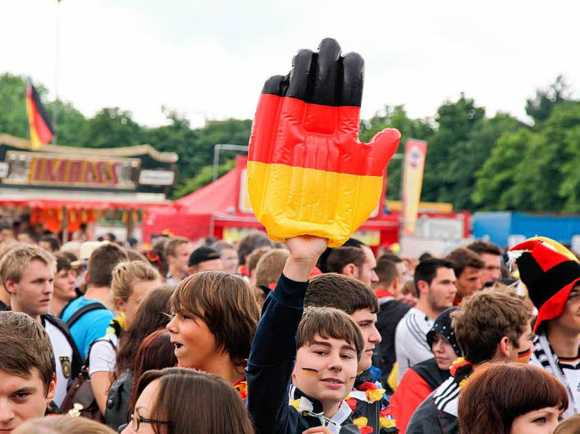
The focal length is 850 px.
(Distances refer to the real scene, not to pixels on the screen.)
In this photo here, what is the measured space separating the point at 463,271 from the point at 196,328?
4402mm

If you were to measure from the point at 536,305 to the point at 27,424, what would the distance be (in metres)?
3.64

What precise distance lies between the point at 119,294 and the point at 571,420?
3.88 meters

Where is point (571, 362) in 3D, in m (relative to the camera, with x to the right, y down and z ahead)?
(1.63, 0.84, 4.94)

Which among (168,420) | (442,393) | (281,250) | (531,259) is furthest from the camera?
(281,250)

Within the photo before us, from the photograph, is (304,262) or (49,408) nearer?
(304,262)

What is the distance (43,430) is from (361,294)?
233 centimetres

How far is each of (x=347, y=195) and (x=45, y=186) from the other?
3232 cm

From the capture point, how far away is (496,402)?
323cm

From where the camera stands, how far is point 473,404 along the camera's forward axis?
327 centimetres

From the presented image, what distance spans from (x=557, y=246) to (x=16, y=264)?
11.7 feet

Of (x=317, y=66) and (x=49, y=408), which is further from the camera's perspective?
(x=49, y=408)

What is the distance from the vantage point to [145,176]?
3562 cm

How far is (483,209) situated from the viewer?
227 ft

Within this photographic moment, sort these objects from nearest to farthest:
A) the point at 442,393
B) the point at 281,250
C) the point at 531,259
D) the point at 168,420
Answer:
the point at 168,420
the point at 442,393
the point at 531,259
the point at 281,250

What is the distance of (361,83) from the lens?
2908mm

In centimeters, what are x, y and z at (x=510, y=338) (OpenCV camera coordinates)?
(113, 63, 437)

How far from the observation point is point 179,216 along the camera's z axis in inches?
974

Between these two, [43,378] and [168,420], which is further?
[43,378]

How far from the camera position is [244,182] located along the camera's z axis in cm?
2423

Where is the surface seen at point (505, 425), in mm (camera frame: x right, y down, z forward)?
(813, 788, 3219)

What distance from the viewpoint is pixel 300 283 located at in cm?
283

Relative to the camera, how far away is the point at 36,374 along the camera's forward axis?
11.3ft
